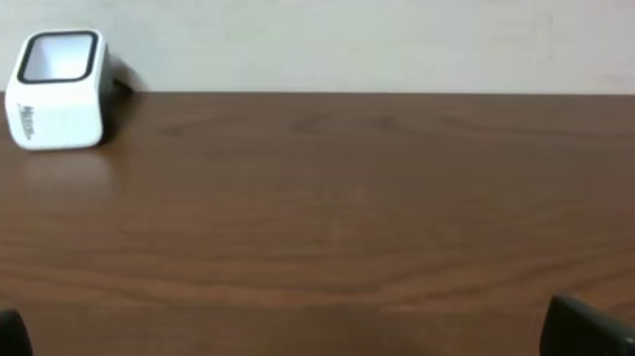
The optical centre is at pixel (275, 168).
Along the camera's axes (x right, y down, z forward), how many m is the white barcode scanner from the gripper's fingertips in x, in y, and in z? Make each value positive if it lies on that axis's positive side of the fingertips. (-0.203, -0.106, 0.374)
